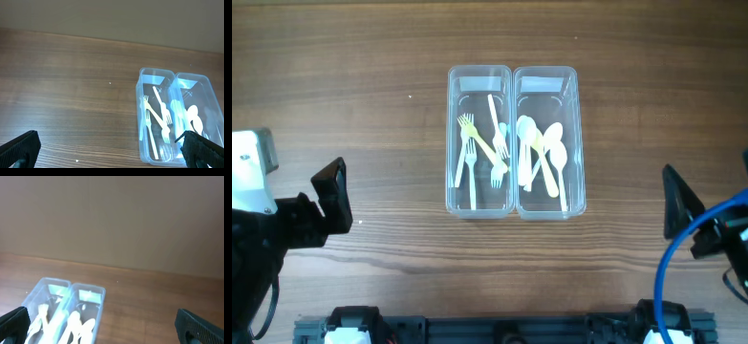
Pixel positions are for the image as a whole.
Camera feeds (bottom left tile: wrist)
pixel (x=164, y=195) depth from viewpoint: 555 millimetres
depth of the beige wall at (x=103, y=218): 648 millimetres
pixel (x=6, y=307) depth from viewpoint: 584 millimetres
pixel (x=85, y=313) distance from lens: 578 millimetres
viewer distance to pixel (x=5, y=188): 631 millimetres
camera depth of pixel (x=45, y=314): 568 millimetres
